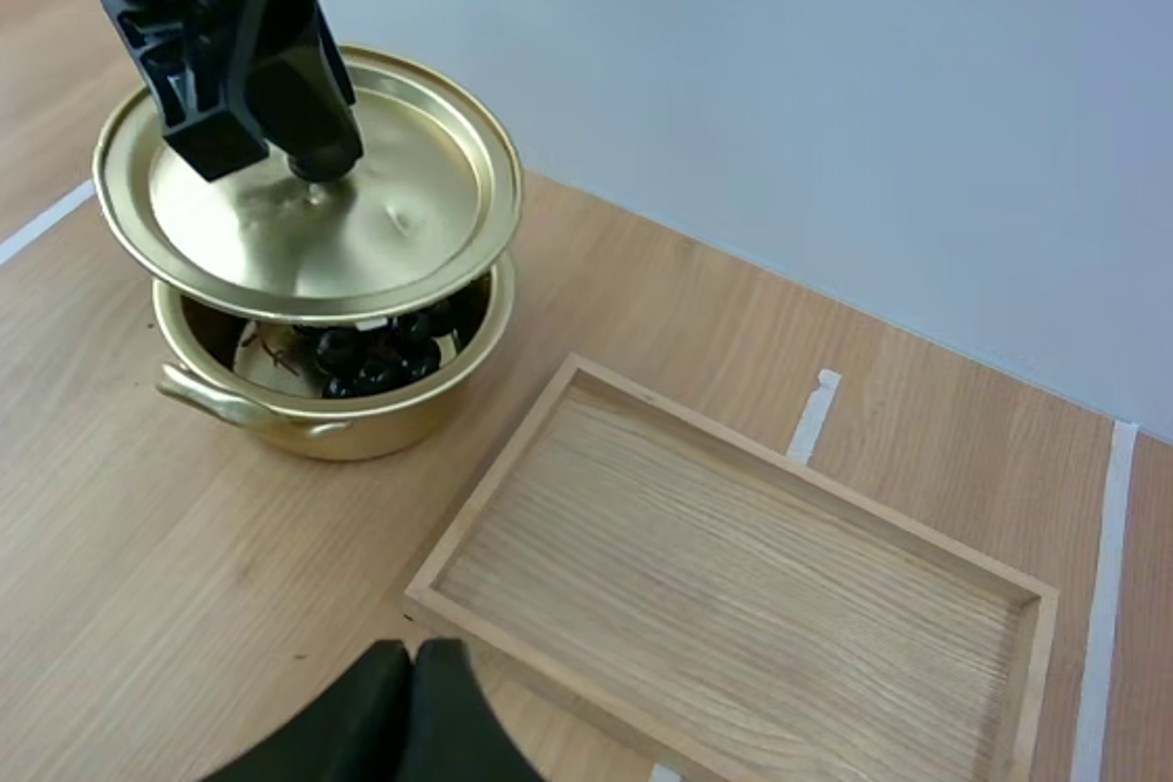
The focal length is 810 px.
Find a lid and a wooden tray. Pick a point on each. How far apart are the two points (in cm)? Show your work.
Lid: pixel (264, 243), depth: about 31.4 cm
Wooden tray: pixel (826, 661), depth: about 36.4 cm
Difference in the image plane: about 29.6 cm
Depth difference = 36.4 - 31.4 = 5.0 cm
Distance = sqrt(difference in the image plane^2 + depth difference^2) = sqrt(29.6^2 + 5.0^2) = 30.0 cm
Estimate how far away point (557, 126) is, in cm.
50.6
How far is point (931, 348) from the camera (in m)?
0.48
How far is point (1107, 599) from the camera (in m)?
0.40
